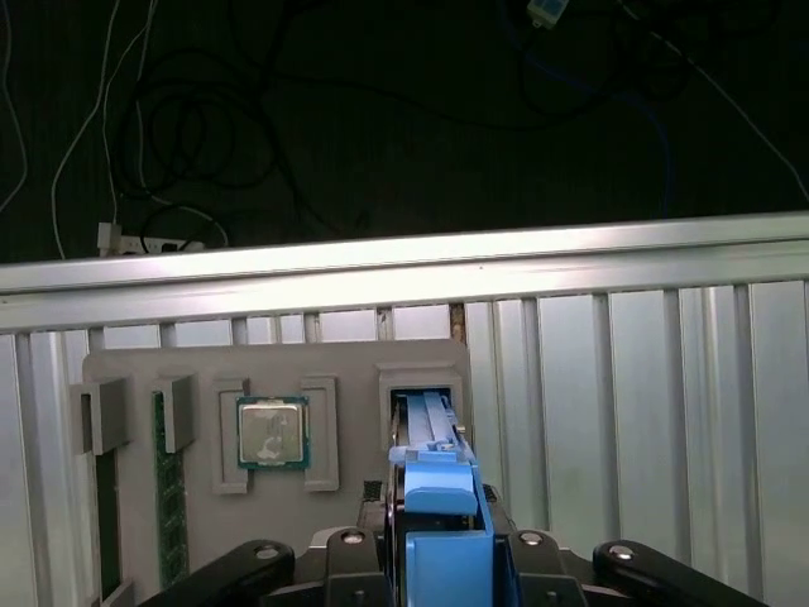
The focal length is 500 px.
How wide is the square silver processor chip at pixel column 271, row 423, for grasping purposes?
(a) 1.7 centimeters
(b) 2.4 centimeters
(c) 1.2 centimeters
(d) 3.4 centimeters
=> (d) 3.4 centimeters
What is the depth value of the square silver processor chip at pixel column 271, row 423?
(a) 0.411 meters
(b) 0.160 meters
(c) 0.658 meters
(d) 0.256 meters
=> (d) 0.256 meters
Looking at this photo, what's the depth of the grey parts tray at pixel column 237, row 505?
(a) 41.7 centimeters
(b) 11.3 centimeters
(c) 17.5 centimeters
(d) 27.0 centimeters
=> (d) 27.0 centimeters
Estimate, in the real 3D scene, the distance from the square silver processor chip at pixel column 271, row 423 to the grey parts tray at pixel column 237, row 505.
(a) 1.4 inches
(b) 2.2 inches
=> (b) 2.2 inches
